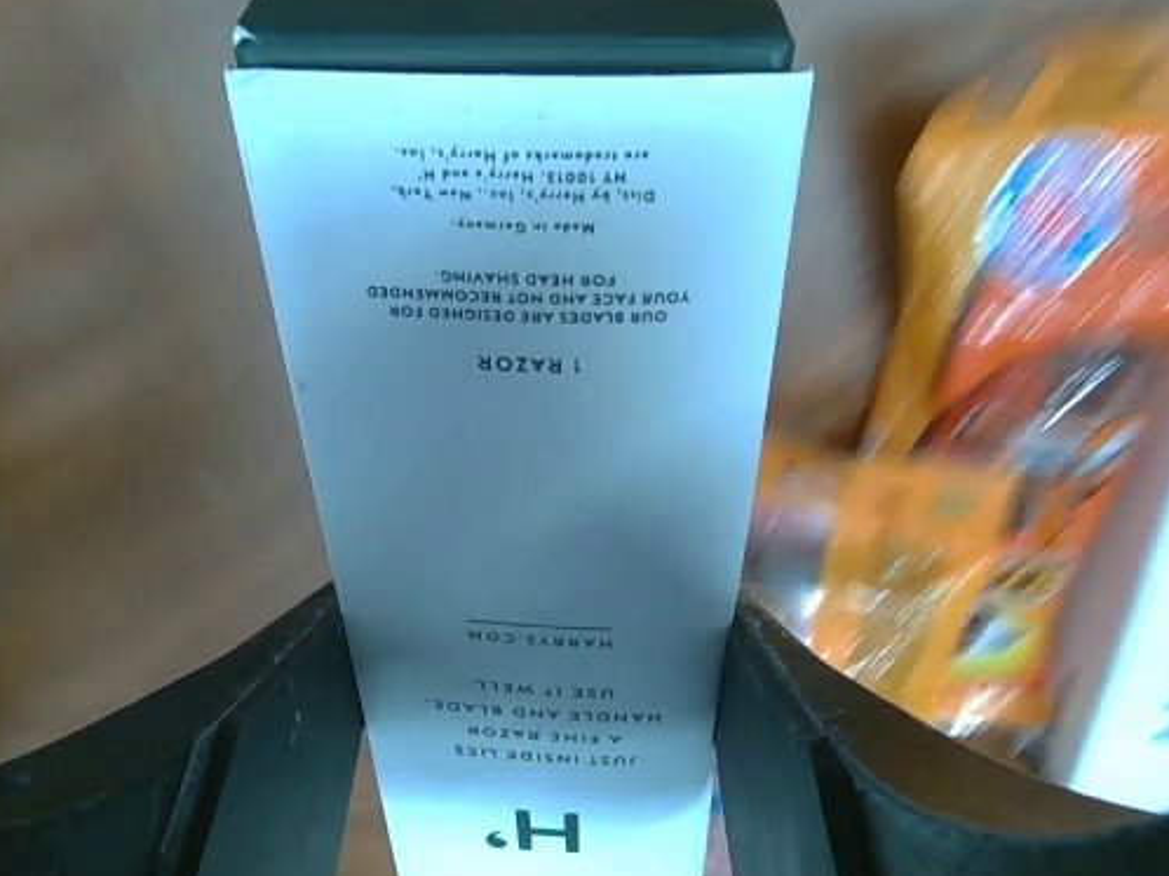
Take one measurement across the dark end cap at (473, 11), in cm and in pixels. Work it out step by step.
Real span ≈ 4.7 cm
Edge pixels: (245, 11), (780, 11)
Span in pixels = 780 − 245 = 535 px
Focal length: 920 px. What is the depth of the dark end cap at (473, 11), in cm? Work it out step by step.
Distance from the camera = focal length × real span / span in pixels = 920 × 4.7 / 535 = 8.1 cm
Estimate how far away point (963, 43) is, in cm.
18.9
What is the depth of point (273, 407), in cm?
21.9
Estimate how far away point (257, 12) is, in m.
0.080
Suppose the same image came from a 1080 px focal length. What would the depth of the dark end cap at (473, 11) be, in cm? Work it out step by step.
Distance from the camera = focal length × real span / span in pixels = 1080 × 4.7 / 535 = 9.5 cm
